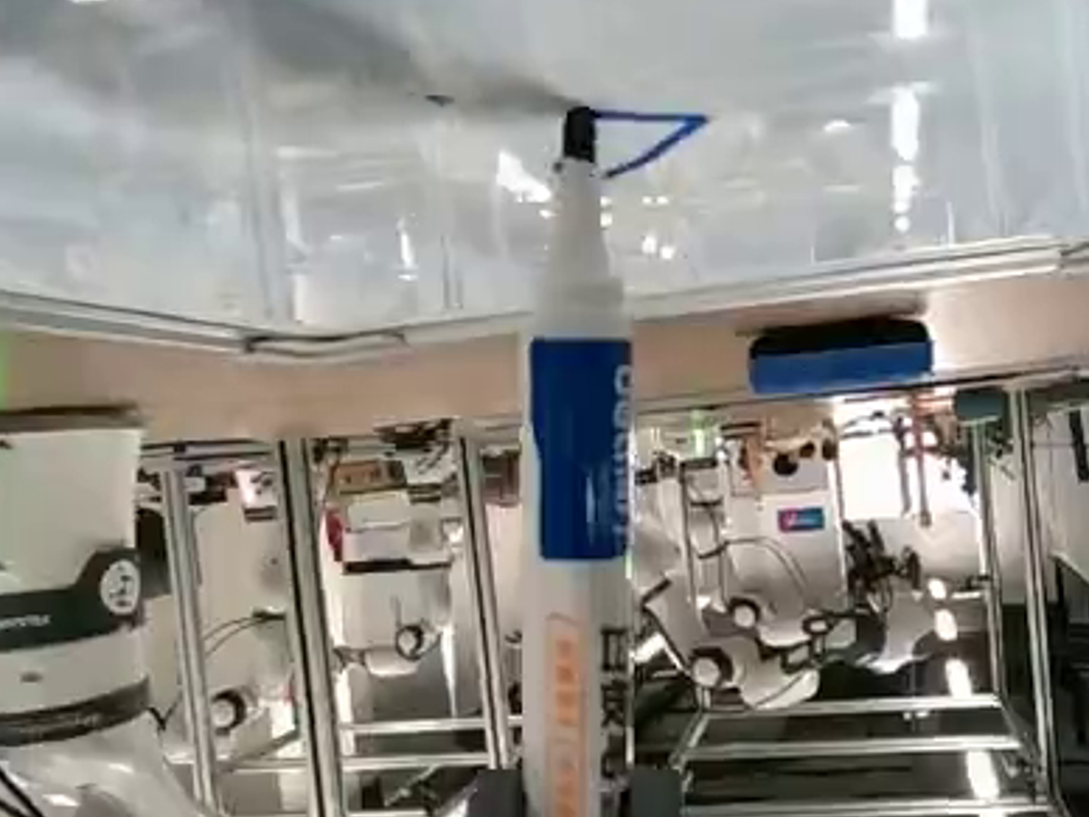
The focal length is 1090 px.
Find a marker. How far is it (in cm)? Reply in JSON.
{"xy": [573, 369], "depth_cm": 13.2}
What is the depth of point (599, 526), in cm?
13.3
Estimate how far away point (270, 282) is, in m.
0.253
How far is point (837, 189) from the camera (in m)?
0.218
